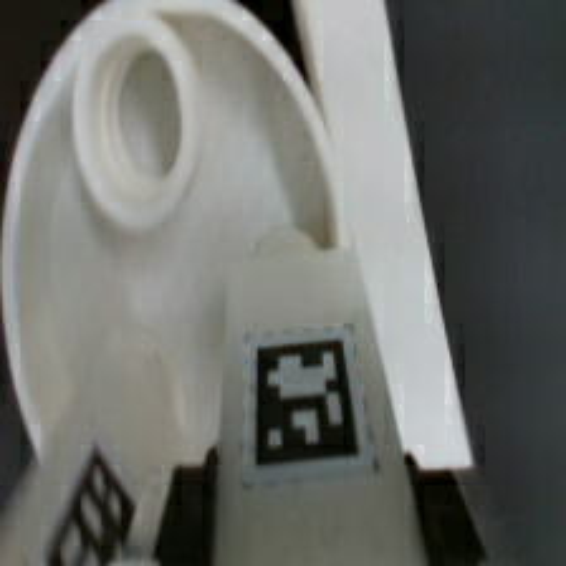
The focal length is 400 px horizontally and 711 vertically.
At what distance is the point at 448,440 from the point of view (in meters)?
0.132

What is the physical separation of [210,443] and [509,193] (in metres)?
0.124

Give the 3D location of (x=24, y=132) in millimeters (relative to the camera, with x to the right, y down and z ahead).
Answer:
(-75, -23, 114)

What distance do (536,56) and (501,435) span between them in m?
0.085

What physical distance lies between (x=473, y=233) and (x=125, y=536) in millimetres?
132

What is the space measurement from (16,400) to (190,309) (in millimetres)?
71

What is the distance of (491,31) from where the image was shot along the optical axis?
142mm

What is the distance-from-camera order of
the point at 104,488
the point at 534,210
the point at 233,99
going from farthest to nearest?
the point at 534,210 > the point at 233,99 > the point at 104,488

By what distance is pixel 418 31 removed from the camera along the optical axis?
14.0cm

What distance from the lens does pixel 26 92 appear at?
0.134 meters

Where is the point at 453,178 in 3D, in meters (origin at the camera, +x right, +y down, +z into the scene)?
(0.062, -0.021, 0.149)

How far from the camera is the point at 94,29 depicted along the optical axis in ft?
0.357

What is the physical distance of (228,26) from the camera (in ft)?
0.364

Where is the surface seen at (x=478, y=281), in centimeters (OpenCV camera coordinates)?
(7.4, 0.1, 15.6)

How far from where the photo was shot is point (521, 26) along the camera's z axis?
5.61 inches

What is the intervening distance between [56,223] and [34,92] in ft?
0.086

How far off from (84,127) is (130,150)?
15 mm

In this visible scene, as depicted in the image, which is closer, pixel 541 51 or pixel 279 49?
pixel 279 49

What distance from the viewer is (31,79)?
0.438 ft

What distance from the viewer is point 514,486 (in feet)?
0.559

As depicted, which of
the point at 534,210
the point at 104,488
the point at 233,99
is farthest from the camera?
the point at 534,210

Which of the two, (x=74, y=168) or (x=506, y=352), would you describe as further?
(x=506, y=352)

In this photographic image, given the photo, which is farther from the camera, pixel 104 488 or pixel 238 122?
pixel 238 122
